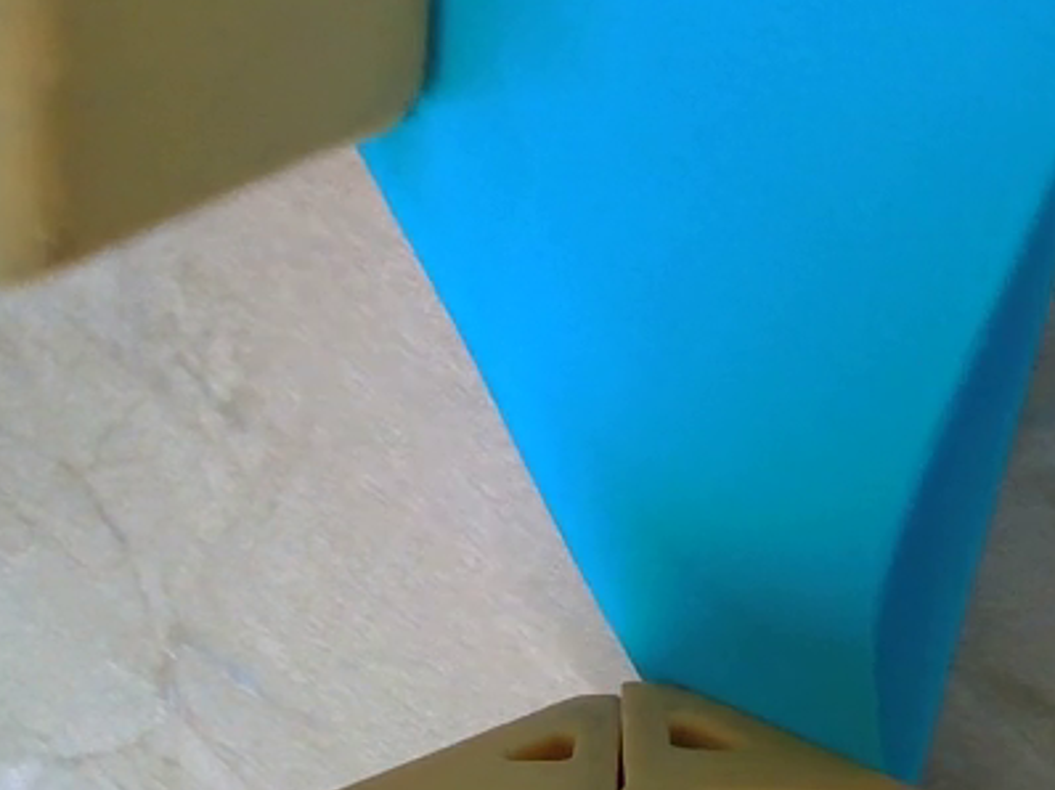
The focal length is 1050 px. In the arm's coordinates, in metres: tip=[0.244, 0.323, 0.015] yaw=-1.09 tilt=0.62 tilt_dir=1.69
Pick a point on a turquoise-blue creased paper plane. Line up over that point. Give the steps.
Turquoise-blue creased paper plane: pixel (727, 178)
Spot straight below the gripper: (657, 708)
Gap right in the picture ≈ 0.007 m
Gap up in the picture ≈ 0.050 m
Picture right, in the arm's axes = (cos(yaw), sin(yaw)) = (cos(-1.09), sin(-1.09)) = (0.462, -0.887)
Picture up, in the arm's axes = (-sin(yaw), cos(yaw)) = (0.887, 0.462)
Move = gap right × picture right + gap up × picture up = 0.007 × (0.462, -0.887) + 0.050 × (0.887, 0.462) = (0.048, 0.017) m
New position = tip + move = (0.244, 0.323) + (0.048, 0.017) = (0.292, 0.340) m
Length of the move = √(0.048² + 0.017²) = 0.051 m
Lined up before moving (within 0.02 m)? 0.051 ≥ 0.02, so no
